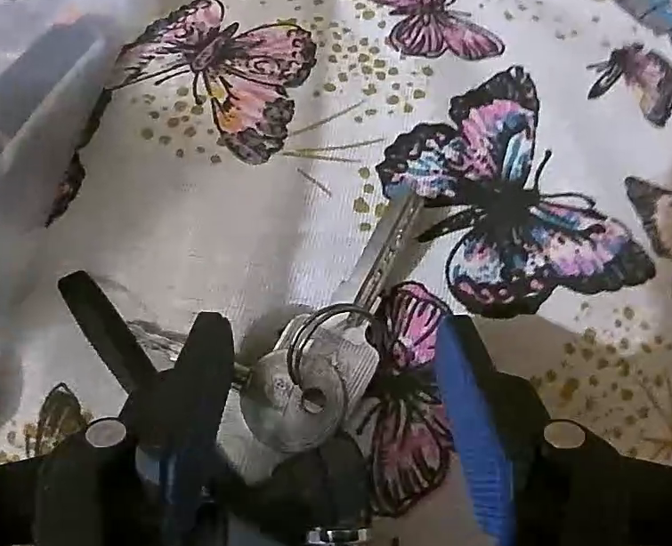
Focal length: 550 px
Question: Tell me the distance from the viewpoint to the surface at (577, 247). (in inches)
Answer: 5.6

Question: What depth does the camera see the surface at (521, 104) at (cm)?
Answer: 16.0

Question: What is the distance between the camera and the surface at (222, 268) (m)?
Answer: 0.141

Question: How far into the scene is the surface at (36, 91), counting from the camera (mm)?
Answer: 127

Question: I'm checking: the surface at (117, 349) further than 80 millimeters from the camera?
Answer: yep

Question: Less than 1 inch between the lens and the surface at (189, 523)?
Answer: nope

